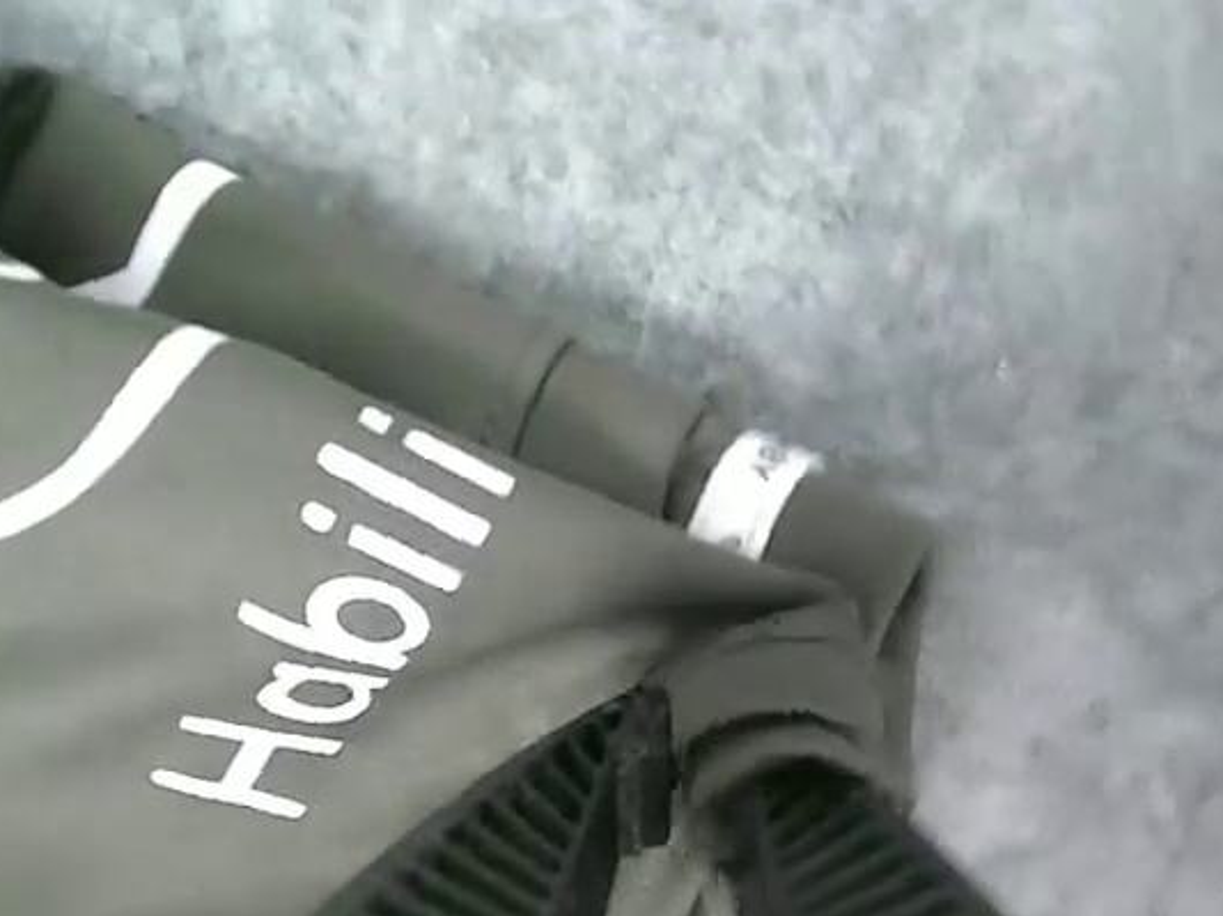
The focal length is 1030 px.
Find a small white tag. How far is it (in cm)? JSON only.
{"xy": [753, 487], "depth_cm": 13.2}
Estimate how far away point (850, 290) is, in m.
0.142
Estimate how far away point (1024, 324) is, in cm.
14.3
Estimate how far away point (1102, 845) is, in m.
0.165
